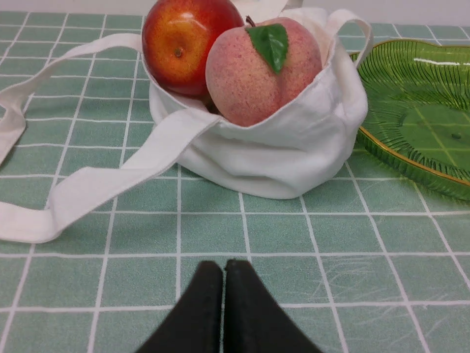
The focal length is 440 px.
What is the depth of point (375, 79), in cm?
46.8
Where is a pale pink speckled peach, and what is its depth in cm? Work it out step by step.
Pixel: (250, 90)
Edge pixels: (233, 28), (287, 103)
Size in the image = √((287 − 233)² + (103 − 28)²) = 92 px
Actual size ≈ 5.6 cm
Distance = focal length × actual size ÷ size in the image = 440 × 5.6 ÷ 92 = 26.8 cm
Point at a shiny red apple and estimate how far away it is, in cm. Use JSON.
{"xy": [185, 22], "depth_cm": 30.8}
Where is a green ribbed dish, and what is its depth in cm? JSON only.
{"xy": [444, 129], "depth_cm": 42.7}
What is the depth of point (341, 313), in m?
0.271
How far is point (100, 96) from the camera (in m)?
0.432
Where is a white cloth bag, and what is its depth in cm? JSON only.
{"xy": [272, 159], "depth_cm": 30.1}
